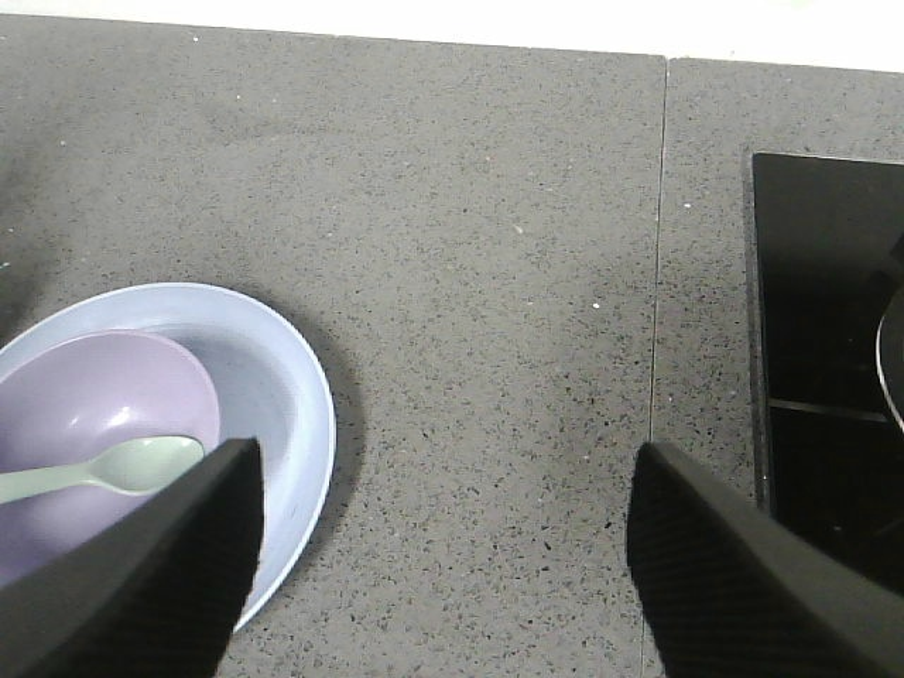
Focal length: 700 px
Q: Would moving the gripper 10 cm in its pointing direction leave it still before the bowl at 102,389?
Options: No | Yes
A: Yes
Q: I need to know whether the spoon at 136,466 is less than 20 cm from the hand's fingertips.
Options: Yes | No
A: No
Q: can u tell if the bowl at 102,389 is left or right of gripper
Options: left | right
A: left
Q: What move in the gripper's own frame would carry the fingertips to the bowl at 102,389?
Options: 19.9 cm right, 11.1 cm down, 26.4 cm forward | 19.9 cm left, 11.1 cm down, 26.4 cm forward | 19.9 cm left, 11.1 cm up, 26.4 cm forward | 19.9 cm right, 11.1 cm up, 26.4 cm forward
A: 19.9 cm left, 11.1 cm down, 26.4 cm forward
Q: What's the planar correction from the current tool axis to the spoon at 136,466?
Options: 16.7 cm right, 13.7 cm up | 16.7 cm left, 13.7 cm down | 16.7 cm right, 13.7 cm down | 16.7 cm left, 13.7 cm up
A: 16.7 cm left, 13.7 cm down
